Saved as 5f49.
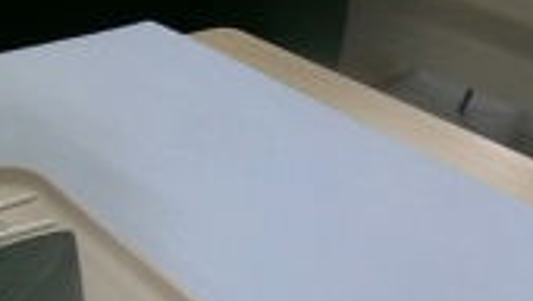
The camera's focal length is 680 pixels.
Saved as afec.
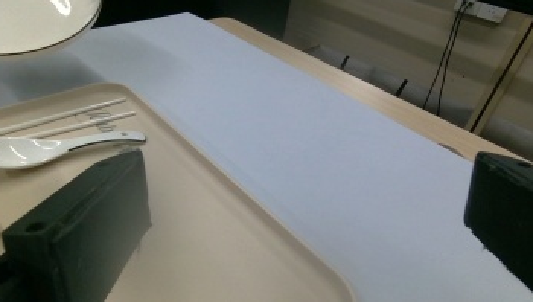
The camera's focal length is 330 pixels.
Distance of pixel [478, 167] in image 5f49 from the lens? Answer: 54.5 cm.
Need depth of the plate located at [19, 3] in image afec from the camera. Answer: 37.4 cm.
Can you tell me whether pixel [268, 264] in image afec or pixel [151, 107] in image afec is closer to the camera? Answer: Pixel [268, 264] in image afec.
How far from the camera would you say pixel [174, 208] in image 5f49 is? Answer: 43.6 cm.
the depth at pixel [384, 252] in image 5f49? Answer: 39.7 cm.
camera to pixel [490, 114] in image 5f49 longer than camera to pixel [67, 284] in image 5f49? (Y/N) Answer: Y.
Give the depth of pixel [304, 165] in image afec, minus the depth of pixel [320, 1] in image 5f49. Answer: -108.7 cm.
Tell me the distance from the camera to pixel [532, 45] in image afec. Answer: 113.9 cm.
